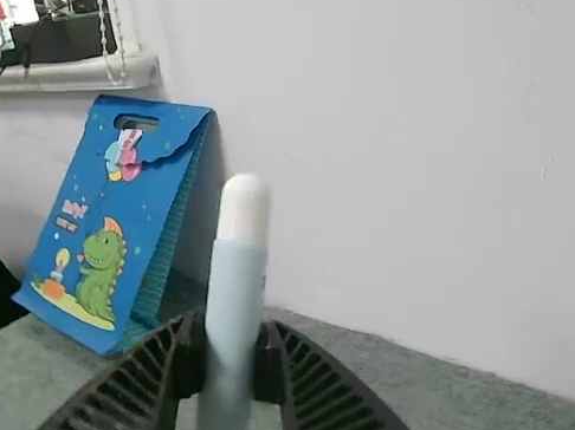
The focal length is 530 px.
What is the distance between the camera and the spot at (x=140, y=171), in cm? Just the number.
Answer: 56.2
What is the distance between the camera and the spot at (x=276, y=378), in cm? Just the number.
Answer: 11.6
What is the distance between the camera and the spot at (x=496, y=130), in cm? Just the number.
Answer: 38.8
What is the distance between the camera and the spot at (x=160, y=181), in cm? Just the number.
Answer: 54.3
